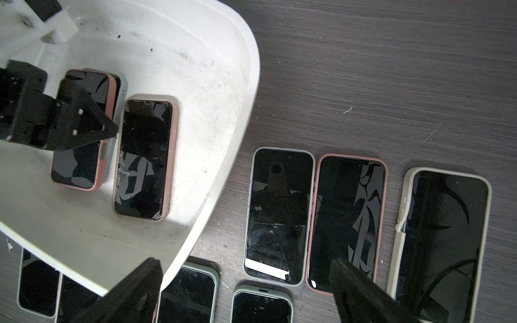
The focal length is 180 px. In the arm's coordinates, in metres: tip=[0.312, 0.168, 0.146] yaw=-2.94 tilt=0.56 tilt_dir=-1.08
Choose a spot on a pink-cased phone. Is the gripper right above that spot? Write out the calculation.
Pink-cased phone: at (81, 165)
Spot straight below the gripper: (270, 215)
Error right in the image ≈ -0.251 m
Error up in the image ≈ 0.055 m
Image right, in the arm's axes = (cos(yaw), sin(yaw)) = (cos(-2.94), sin(-2.94)) = (-0.980, -0.200)
Image up, in the arm's axes = (-sin(yaw), cos(yaw)) = (0.200, -0.980)
Move = error right × image right + error up × image up = -0.251 × (-0.980, -0.200) + 0.055 × (0.200, -0.980) = (0.257, -0.004) m
Goal = tip + move = (0.312, 0.168) + (0.257, -0.004) = (0.569, 0.164) m
Length of the move = √(0.257² + (-0.004)²) = 0.257 m
Lined up (within 0.02 m)? 0.257 ≥ 0.02, so no
